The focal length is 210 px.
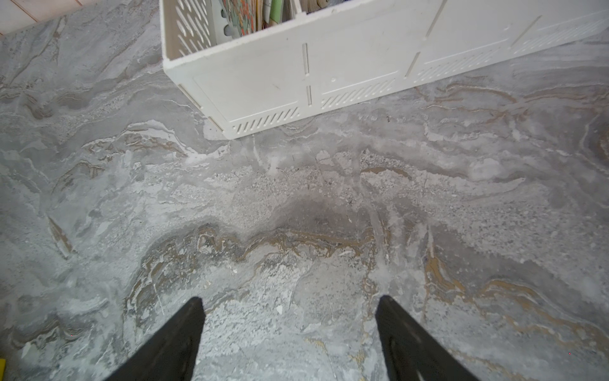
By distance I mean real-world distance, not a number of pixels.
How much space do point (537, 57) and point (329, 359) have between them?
28.6cm

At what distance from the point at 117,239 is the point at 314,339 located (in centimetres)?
20.0

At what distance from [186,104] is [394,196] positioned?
8.76 inches

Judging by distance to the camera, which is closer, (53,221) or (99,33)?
(53,221)

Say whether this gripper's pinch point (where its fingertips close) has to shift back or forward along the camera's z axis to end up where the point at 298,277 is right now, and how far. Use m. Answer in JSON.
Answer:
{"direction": "forward", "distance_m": 0.078}

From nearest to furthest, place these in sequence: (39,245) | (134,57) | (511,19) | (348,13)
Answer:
(348,13) → (511,19) → (39,245) → (134,57)

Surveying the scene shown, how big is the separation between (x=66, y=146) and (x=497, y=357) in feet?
1.421

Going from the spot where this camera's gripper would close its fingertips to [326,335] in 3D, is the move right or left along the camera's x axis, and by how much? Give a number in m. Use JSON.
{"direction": "right", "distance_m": 0.025}

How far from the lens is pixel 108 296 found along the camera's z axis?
0.638 ft

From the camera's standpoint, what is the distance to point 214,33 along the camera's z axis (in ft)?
0.745

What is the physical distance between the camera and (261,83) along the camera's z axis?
149mm

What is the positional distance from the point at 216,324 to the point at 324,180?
14.3 centimetres

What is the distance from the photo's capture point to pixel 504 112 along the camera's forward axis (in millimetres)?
176

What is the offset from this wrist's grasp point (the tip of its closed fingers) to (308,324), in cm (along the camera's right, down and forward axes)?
(1.2, 4.8, 6.9)

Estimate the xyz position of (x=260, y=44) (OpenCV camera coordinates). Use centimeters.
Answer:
(-1.8, -7.6, 12.1)

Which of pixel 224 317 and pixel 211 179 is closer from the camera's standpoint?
pixel 224 317

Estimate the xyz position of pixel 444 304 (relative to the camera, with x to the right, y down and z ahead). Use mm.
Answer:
(111, 79, 154)

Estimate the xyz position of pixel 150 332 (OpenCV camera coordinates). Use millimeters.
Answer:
(-120, 115, 181)

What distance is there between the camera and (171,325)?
0.076 m

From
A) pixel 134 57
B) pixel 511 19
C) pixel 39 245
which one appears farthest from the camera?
pixel 134 57

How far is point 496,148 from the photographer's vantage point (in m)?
0.172

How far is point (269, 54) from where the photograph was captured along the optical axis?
12.7cm

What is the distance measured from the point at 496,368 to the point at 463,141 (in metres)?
0.152

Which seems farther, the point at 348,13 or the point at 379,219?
the point at 379,219

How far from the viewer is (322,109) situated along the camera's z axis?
0.188 m

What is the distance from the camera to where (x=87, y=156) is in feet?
0.764

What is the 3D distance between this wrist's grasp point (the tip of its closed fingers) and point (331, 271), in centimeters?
8.2
